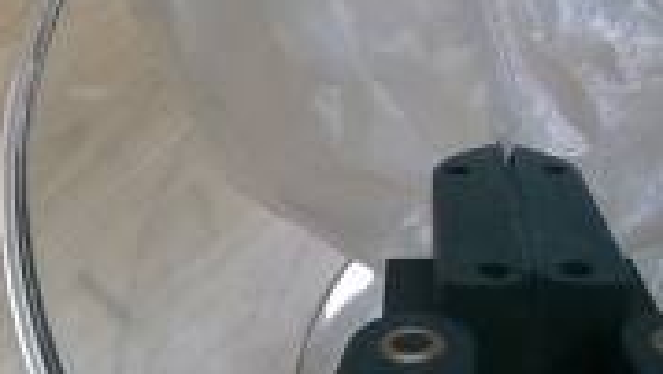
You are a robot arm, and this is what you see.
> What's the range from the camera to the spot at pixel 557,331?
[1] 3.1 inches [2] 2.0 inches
1
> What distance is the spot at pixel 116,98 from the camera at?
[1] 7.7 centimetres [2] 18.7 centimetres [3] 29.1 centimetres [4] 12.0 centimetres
3
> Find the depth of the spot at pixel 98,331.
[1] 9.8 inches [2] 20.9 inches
1
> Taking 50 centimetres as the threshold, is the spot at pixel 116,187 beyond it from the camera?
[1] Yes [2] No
2
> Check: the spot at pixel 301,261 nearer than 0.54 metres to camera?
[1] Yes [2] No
1
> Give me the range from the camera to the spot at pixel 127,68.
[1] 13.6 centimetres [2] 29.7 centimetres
2
